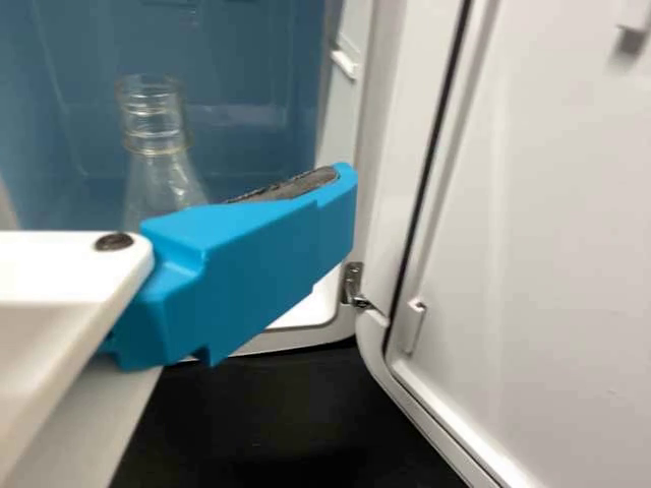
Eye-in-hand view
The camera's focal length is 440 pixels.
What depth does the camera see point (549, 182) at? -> 6.0in or so.
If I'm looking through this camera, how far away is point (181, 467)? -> 9.3in from the camera.
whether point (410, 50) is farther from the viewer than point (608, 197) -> Yep
